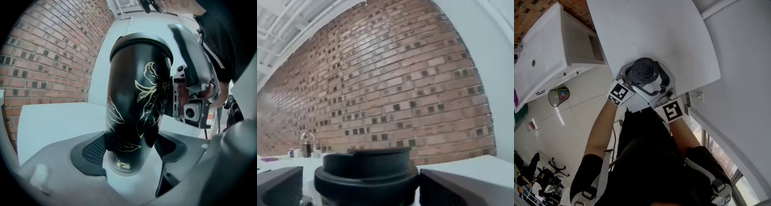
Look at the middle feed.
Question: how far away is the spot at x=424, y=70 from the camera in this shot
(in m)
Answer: 0.766 m

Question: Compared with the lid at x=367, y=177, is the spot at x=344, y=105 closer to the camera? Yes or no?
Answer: no

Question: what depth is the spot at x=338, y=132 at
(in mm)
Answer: 888 mm

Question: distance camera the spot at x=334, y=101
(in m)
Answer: 0.964 m

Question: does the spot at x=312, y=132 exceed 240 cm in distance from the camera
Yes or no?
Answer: no

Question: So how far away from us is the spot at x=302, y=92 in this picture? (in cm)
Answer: 117.6 cm

